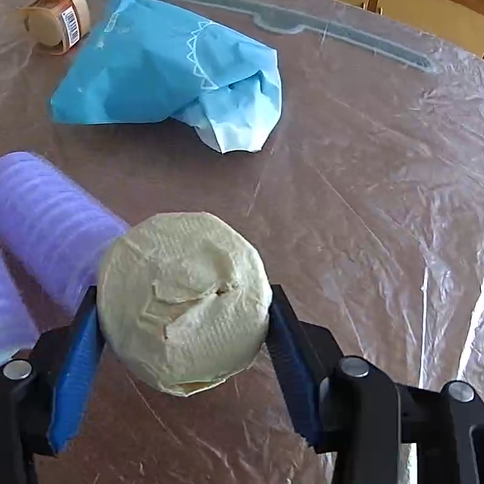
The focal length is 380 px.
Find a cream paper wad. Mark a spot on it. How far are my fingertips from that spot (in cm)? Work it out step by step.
Where the fingertips would meet: at (191, 311), depth ≈ 12.9 cm
Cream paper wad: at (184, 300), depth ≈ 9.8 cm
Forward = object depth - fingertip depth = 9.8 - 12.9 = -3.1 cm
Right of the fingertips ≈ -0.2 cm
Down from the fingertips ≈ -1.2 cm
Total distance = sqrt(forward^2 + right^2 + down^2) = sqrt((-3.1)^2 + (-0.2)^2 + (-1.2)^2) = 3.3 cm
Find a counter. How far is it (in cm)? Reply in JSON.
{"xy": [420, 193], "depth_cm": 17.6}
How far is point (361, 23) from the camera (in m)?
0.274
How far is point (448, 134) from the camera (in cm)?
19.9
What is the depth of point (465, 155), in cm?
19.0
